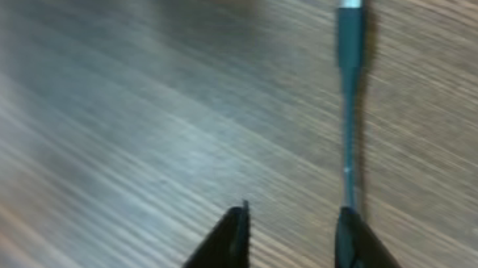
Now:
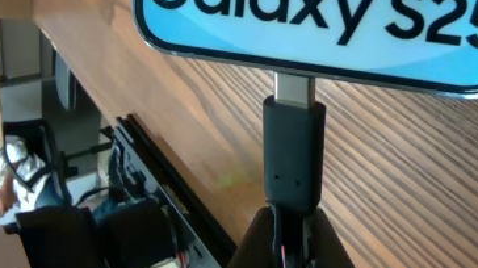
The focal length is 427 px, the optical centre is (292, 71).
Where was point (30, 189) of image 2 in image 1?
out of view
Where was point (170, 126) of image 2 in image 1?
out of view
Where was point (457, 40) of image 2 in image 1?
out of view
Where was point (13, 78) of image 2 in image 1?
out of view
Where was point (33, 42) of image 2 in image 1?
out of view
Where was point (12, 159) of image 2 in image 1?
out of view
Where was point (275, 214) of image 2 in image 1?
on the gripper
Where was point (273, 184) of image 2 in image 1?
moved
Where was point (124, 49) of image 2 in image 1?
out of view
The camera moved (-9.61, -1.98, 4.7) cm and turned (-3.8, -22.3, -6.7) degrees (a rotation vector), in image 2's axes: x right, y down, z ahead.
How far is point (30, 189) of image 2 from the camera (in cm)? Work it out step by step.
Same point in image 1: out of view, so can't triangulate
Estimated depth ≈ 217.4 cm
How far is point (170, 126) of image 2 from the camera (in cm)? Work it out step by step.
Same point in image 1: out of view, so can't triangulate
Estimated depth ≈ 44.5 cm
